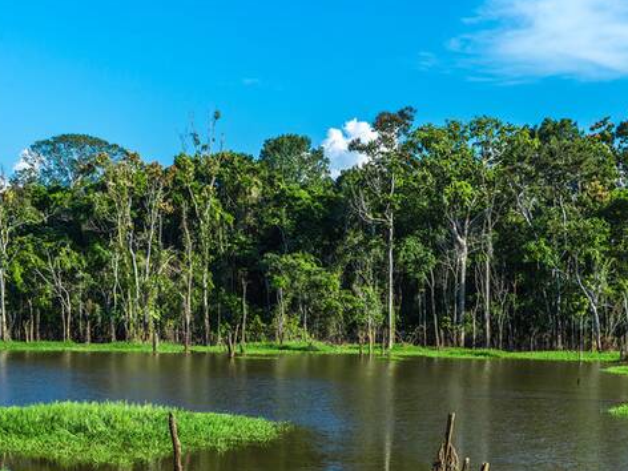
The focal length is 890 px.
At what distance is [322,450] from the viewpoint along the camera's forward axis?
27.8 metres

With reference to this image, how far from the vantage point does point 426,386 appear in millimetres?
47227

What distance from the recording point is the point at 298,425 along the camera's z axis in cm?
3294

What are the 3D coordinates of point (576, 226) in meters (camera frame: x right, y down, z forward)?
(20.59, -0.69, 69.09)

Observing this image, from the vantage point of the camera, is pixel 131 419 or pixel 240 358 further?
pixel 240 358

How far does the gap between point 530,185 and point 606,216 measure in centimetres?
757

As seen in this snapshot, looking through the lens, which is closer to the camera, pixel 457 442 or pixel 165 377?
pixel 457 442

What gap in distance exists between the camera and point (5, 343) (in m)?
76.8

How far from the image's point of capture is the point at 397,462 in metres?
25.9

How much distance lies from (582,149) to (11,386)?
51863 millimetres

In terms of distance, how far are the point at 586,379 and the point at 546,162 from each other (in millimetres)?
29601

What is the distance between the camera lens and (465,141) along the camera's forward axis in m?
79.5

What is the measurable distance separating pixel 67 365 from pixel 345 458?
3581 cm

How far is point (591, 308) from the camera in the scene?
67512 millimetres

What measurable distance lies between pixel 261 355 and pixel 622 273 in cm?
2809

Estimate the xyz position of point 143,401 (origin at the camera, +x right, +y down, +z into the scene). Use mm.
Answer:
(-7441, 7225, 38974)

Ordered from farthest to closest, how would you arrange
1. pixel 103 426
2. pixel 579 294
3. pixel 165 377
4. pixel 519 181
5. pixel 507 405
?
1. pixel 519 181
2. pixel 579 294
3. pixel 165 377
4. pixel 507 405
5. pixel 103 426

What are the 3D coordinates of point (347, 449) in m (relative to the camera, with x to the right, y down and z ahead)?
(1.08, 6.78, 28.04)

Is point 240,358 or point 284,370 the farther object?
point 240,358

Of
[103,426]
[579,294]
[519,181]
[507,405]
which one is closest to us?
[103,426]

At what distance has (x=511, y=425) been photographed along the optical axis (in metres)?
33.3

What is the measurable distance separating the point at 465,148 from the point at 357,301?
16.5 meters

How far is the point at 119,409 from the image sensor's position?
98.9 feet
